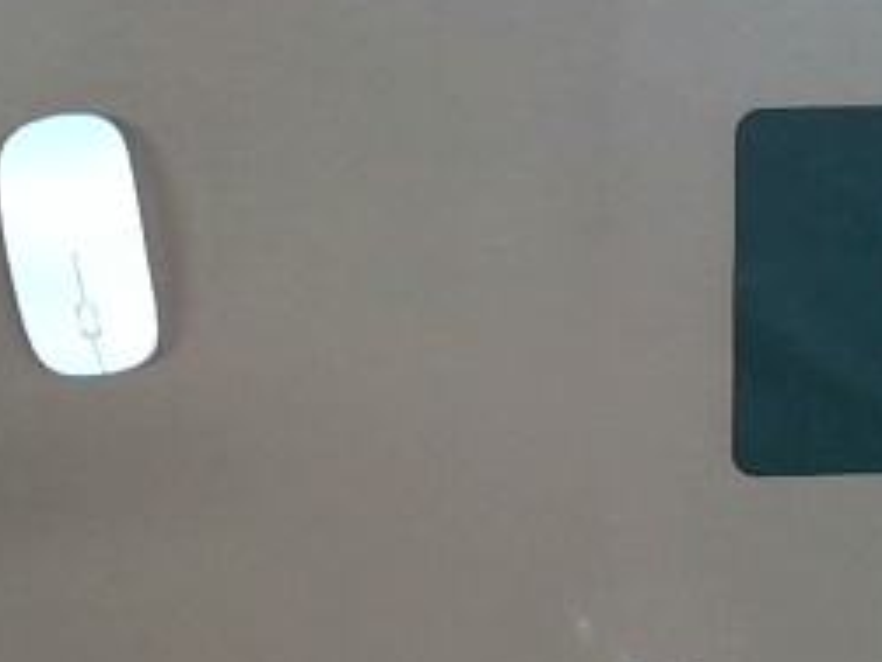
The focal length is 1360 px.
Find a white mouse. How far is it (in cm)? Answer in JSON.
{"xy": [75, 232], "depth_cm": 58.0}
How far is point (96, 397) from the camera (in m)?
0.592
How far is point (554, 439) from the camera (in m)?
0.595
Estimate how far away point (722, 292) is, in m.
0.587
